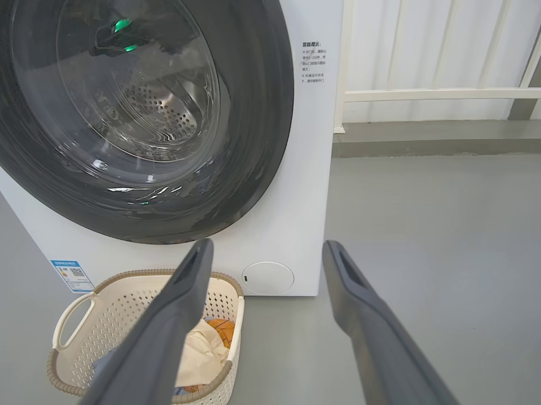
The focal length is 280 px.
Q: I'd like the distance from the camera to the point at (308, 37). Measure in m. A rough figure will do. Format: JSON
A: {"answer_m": 0.32}
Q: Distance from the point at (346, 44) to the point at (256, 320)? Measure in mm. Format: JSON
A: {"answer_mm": 968}
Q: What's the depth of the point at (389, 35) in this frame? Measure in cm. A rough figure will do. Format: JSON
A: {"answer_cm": 105}
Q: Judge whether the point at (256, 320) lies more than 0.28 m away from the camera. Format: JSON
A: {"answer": true}
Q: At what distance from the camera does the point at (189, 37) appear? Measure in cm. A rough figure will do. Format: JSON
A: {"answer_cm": 34}
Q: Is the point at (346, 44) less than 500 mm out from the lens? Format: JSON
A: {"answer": false}
